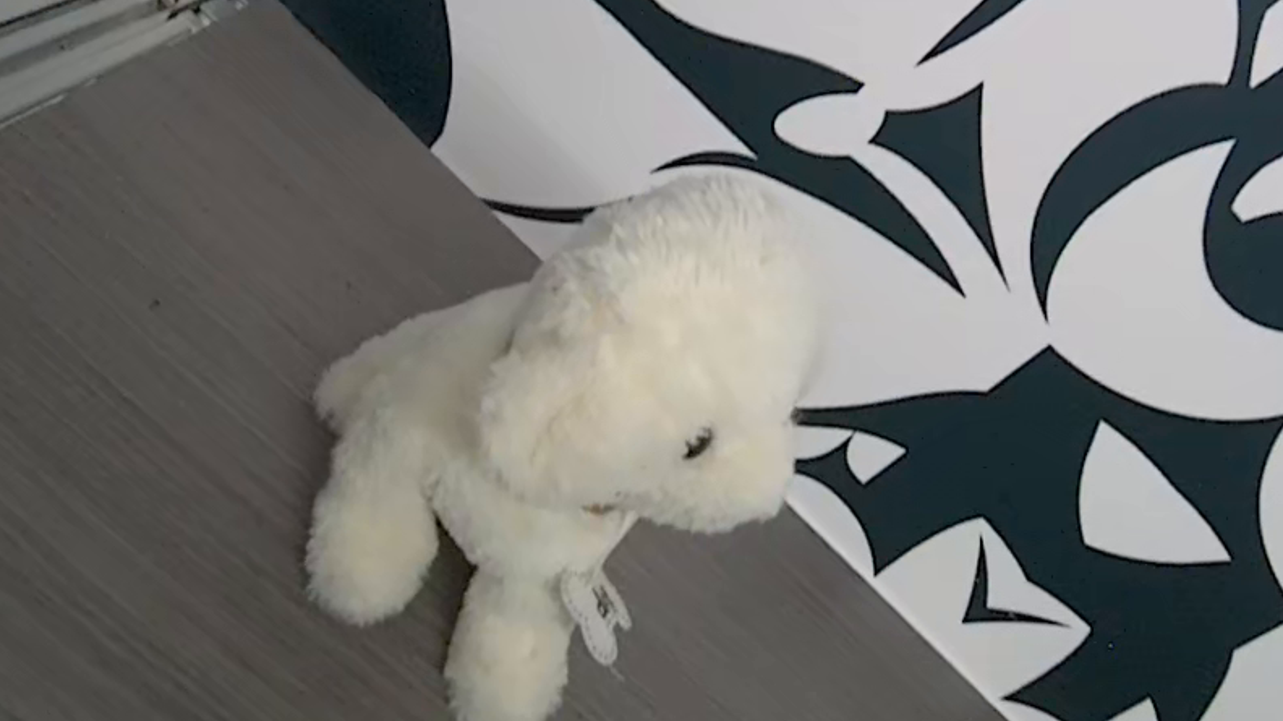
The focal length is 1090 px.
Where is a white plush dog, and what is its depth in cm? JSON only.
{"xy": [582, 430], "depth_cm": 32.4}
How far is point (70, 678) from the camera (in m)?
0.347
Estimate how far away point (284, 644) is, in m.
0.402
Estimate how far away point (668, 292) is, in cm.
32.4
